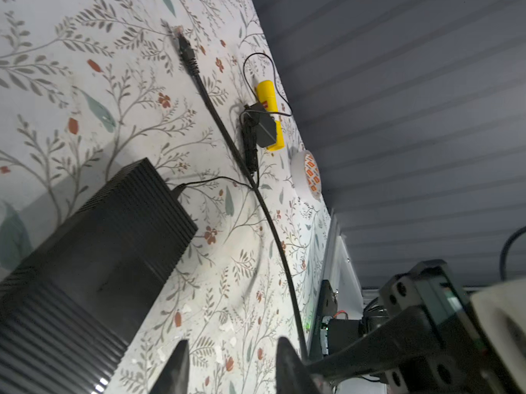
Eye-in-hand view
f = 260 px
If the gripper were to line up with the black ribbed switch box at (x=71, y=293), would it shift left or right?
left
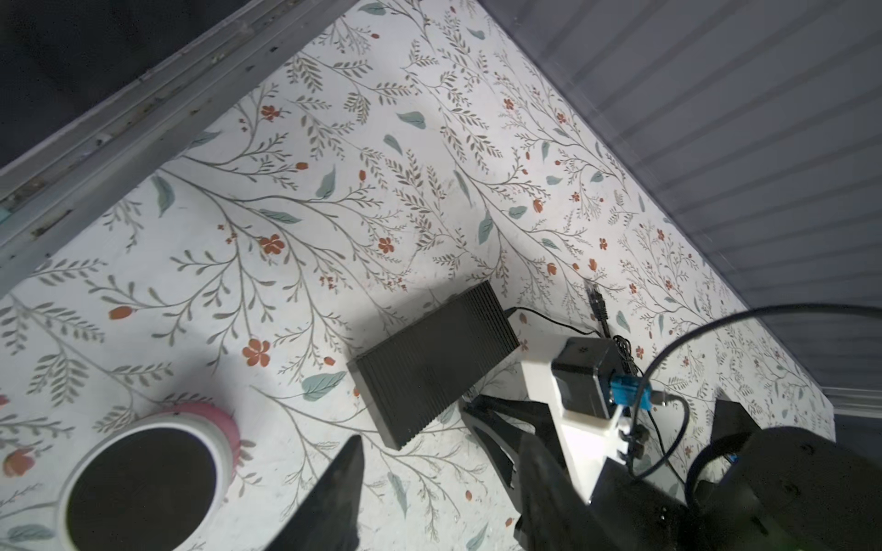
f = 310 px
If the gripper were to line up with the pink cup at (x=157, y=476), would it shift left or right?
left
